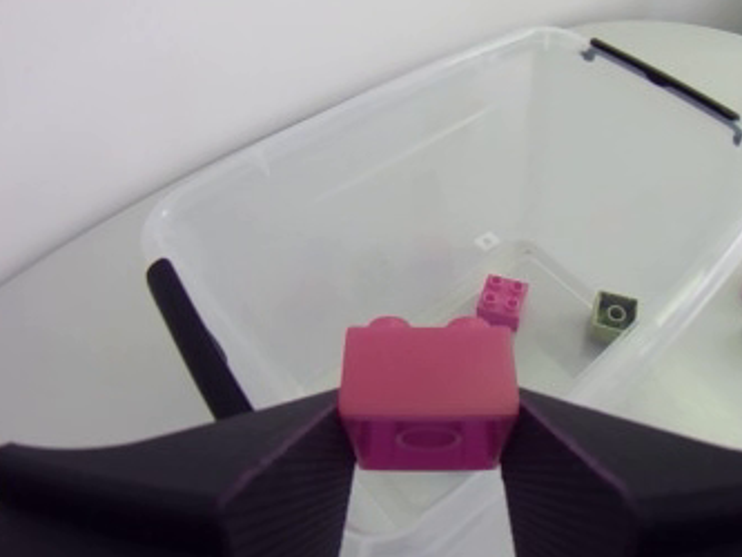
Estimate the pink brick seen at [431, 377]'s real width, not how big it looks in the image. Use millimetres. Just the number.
33

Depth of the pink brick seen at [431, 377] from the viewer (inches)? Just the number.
3.6

